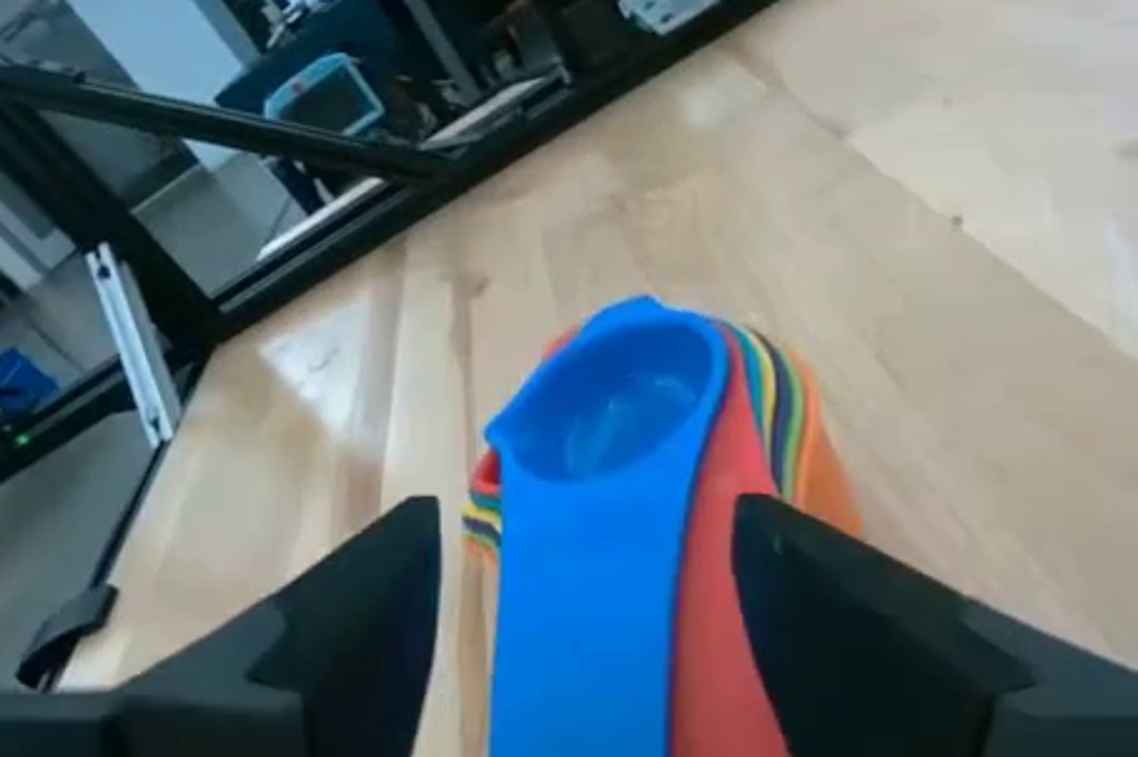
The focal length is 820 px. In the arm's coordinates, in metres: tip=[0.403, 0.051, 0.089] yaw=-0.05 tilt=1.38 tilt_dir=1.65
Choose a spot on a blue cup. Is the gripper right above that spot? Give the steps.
Blue cup: pixel (607, 404)
Where the gripper would land: (694, 667)
Error right in the image: about -0.007 m
Error up in the image: about 0.077 m
Image right, in the arm's axes = (cos(yaw), sin(yaw)) = (cos(-0.05), sin(-0.05)) = (0.999, -0.050)
Image up, in the arm's axes = (-sin(yaw), cos(yaw)) = (0.050, 0.999)
Move = error right * image right + error up * image up = -0.007 * (0.999, -0.050) + 0.077 * (0.050, 0.999) = (-0.003, 0.077) m
Target = tip + move = (0.403, 0.051) + (-0.003, 0.077) = (0.400, 0.128) m
Length of the move = sqrt((-0.003)^2 + 0.077^2) = 0.077 m
Lined up (within 0.02 m)? 0.077 >= 0.02, so no
